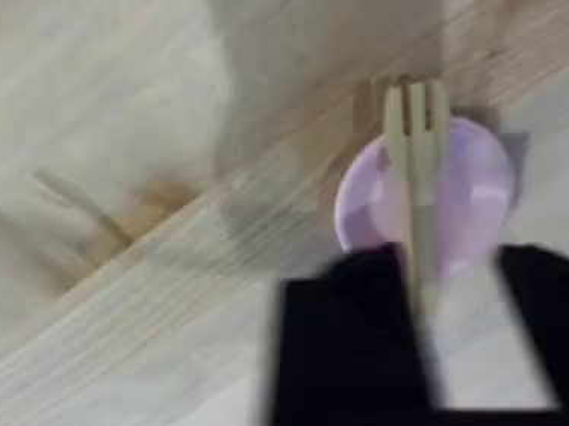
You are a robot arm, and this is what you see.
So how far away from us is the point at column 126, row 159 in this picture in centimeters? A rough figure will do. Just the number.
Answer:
22
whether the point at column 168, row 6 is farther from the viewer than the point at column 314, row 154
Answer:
no
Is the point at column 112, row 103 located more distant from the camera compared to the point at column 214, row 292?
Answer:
no
